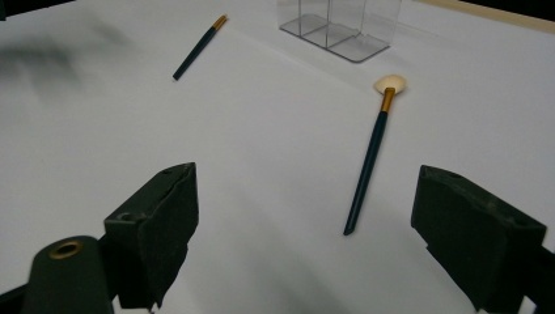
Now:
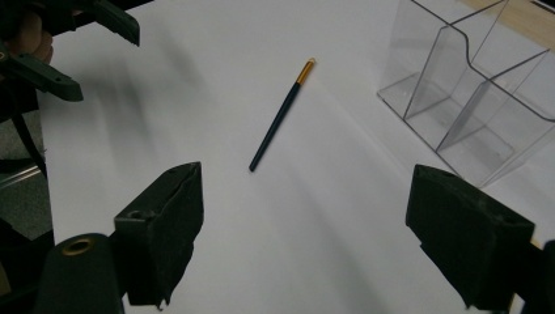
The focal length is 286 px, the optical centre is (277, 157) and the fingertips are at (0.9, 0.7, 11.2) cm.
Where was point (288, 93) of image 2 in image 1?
[206, 33]
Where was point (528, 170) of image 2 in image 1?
[394, 50]
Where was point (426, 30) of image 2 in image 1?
out of view
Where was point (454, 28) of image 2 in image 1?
out of view
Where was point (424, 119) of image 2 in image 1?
[316, 35]
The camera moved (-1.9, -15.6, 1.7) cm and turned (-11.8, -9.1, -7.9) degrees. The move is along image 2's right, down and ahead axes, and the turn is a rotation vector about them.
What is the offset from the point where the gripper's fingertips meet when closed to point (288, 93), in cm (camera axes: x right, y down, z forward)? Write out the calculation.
Match in image 1: (206, 33)
Lens distortion: small
Corrected for the turn = (206, 33) rotated by (11.8, 9.1, 7.9) degrees = (271, -48)
Parallax in y = -48 - 93 = -141 px
Pixels from centre = -48 - 157 = -205 px
Depth = (focal length × move down - pixels from centre × move ahead) / parallax = (286 × (-15.6) - (-205) × 1.7) / (-141) = (-4461.6 - (-348.5)) / (-141) = -4113.1 / (-141) = 29.2 cm
Right of the camera = (x - centre x) × depth / focal length = (288 - 277) × 29.2 / 286 = 1.1 cm
Down from the camera = (y - centre y) × depth / focal length = (93 - 157) × 29.2 / 286 = -6.5 cm
Offset = (right, down, depth) - fingertips = (1.1, -6.5, 29.2) - (0.9, 0.7, 11.2) = (0.2, -7.2, 18.0) cm
Is that point where the fingertips would close? no
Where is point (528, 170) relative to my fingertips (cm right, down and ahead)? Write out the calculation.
Match in image 1: (394, 50)
Lens distortion: small
Corrected for the turn = (394, 50) rotated by (11.8, 9.1, 7.9) degrees = (490, -13)
Parallax in y = -13 - 170 = -183 px
Pixels from centre = -13 - 157 = -170 px
Depth = (focal length × move down - pixels from centre × move ahead) / parallax = (286 × (-15.6) - (-170) × 1.7) / (-183) = (-4461.6 - (-289)) / (-183) = -4172.6 / (-183) = 22.8 cm
Right of the camera ≈ 20.2 cm
Down from the camera ≈ 1.1 cm
Offset = (right, down, depth) - fingertips = (20.2, 1.1, 22.8) - (0.9, 0.7, 11.2) = (19.3, 0.4, 11.6) cm
Is that point where the fingertips would close? no
